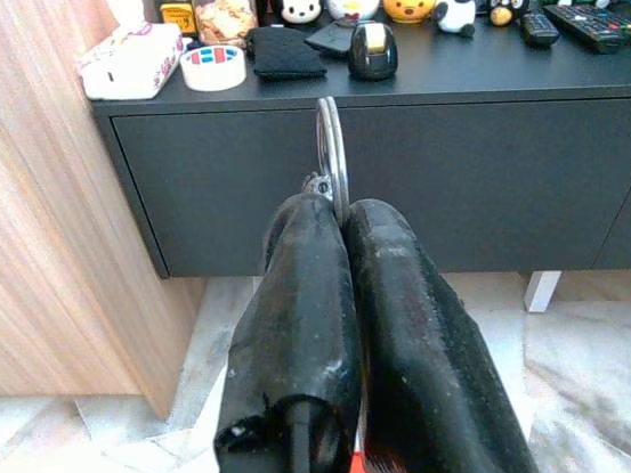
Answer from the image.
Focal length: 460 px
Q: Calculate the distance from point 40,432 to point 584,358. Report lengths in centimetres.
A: 110.0 centimetres
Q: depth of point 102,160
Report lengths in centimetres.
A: 68.7 centimetres
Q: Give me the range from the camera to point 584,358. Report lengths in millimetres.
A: 947 millimetres
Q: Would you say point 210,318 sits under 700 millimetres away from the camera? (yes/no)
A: no
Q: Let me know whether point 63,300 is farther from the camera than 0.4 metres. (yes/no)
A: yes
